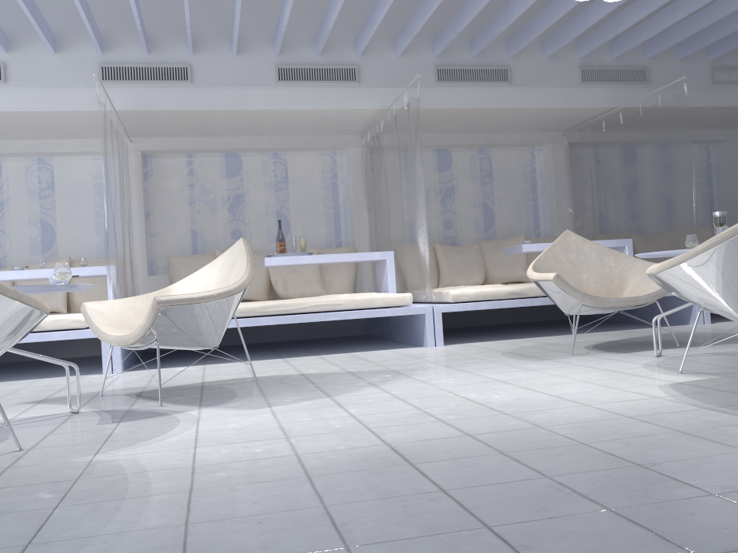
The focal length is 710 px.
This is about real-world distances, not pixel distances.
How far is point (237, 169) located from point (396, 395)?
15.1 feet

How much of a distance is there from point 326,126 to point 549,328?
276 centimetres

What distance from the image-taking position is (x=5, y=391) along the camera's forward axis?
3.97 metres

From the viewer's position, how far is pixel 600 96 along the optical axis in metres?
6.59

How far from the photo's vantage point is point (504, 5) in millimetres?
6408

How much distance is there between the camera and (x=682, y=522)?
1246 mm

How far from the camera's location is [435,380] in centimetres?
330

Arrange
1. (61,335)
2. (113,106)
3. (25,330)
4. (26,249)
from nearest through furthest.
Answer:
(25,330) < (61,335) < (113,106) < (26,249)

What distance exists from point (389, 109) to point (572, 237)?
2.22 meters

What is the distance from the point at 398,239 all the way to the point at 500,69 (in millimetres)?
1861

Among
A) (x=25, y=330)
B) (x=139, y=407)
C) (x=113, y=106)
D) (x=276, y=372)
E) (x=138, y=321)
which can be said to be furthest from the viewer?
(x=113, y=106)

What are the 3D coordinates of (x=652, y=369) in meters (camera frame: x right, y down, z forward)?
(1.28, 0.42, 3.21)

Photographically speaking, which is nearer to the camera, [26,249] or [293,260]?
[293,260]

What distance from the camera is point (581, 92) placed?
6.55 m

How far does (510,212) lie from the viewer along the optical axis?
7646 mm

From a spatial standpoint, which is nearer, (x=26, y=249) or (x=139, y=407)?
(x=139, y=407)

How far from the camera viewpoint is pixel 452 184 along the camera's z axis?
7.51 m

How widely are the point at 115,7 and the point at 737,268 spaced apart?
199 inches

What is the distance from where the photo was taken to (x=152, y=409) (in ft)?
9.72

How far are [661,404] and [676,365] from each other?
104 cm

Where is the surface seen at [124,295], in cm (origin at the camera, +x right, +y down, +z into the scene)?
(-184, 14, 533)

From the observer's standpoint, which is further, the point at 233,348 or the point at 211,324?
the point at 233,348

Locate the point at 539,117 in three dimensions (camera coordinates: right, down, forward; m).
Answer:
(1.65, -1.54, 6.86)
